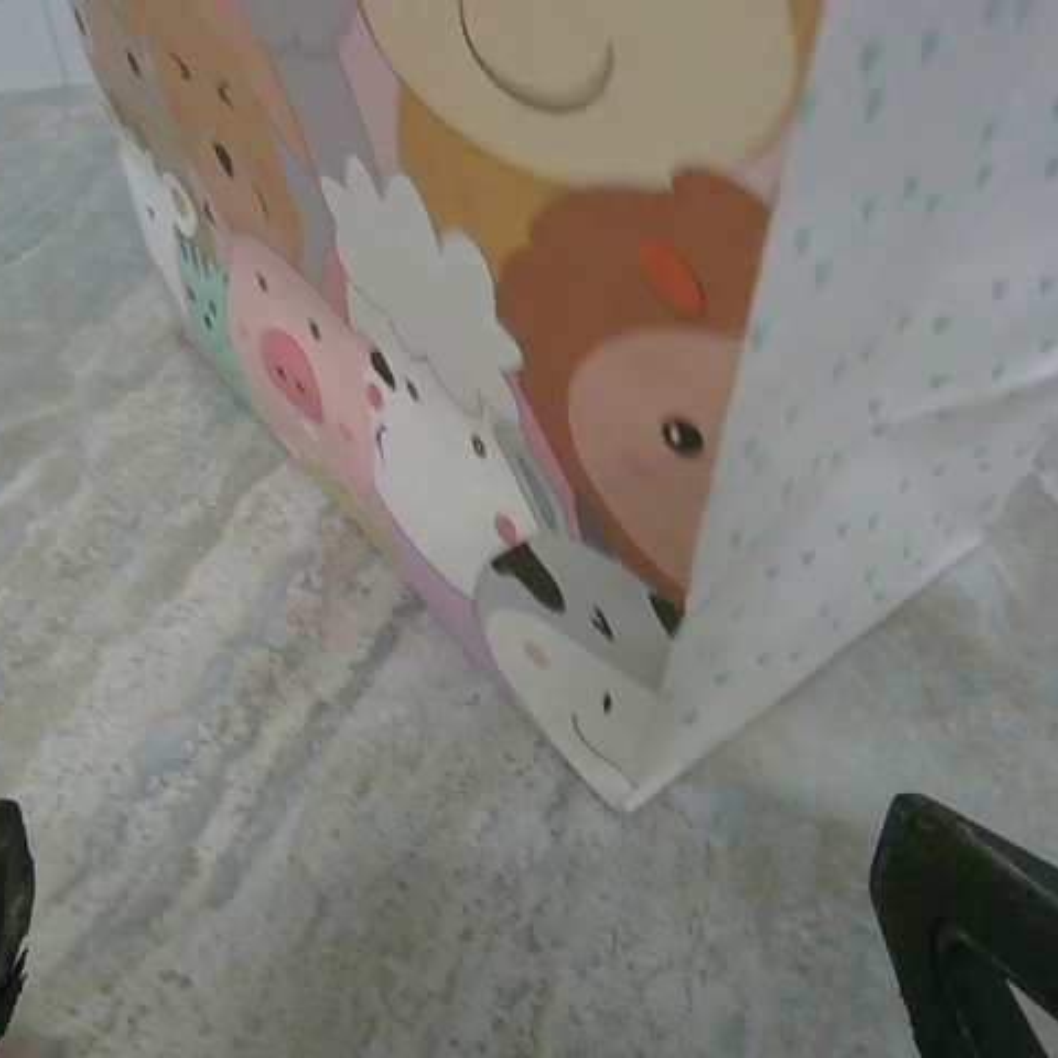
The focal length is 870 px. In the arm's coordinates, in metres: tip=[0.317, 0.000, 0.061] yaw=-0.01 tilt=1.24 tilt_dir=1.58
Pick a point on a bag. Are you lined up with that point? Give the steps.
Bag: pixel (605, 331)
Going straight down, the gripper lands at: (472, 1002)
Error right in the image ≈ 0.020 m
Error up in the image ≈ 0.041 m
Image right, in the arm's axes = (cos(yaw), sin(yaw)) = (cos(-0.01), sin(-0.01)) = (1.000, -0.010)
Image up, in the arm's axes = (-sin(yaw), cos(yaw)) = (0.010, 1.000)
Move = error right · image right + error up · image up = 0.020 · (1.000, -0.010) + 0.041 · (0.010, 1.000) = (0.020, 0.041) m
Target = tip + move = (0.317, 0.000) + (0.020, 0.041) = (0.337, 0.041) m
Distance to move = √(0.020² + 0.041²) = 0.046 m
Lined up (within 0.02 m)? 0.046 ≥ 0.02, so no
